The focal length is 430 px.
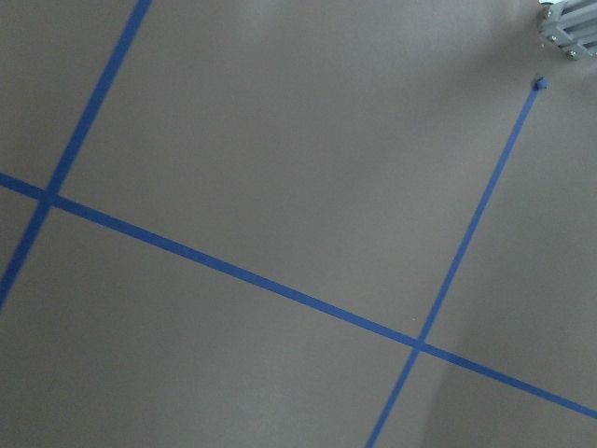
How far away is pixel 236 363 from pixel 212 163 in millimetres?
196

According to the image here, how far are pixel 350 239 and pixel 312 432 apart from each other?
21.4cm

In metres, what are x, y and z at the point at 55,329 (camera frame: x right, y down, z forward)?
(-0.210, 0.089, 0.374)

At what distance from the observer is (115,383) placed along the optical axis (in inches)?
15.63

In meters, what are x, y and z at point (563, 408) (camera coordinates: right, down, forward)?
(0.357, 0.245, 0.581)

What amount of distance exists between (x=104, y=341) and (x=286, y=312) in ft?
0.558

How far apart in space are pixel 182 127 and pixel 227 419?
0.288 metres

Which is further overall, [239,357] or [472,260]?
[472,260]

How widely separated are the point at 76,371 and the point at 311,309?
22.2 centimetres

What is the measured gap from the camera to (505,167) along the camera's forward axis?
19.23 inches

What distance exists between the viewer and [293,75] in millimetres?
401

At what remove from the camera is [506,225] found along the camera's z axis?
50.2 cm

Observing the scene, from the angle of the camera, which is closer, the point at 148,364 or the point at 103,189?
the point at 103,189

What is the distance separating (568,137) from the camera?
1.670 feet

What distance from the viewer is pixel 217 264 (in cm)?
40.8

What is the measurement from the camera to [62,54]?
0.343 metres

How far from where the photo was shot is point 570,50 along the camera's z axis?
488mm

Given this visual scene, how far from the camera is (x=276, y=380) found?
1.462 feet

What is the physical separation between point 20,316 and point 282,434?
0.276 metres

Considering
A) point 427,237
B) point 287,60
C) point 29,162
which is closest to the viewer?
point 29,162

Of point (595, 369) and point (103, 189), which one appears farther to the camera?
point (595, 369)

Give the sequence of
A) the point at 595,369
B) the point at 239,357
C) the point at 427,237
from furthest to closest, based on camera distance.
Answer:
the point at 595,369
the point at 427,237
the point at 239,357

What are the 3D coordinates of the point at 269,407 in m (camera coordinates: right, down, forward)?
(-0.031, 0.187, 0.448)
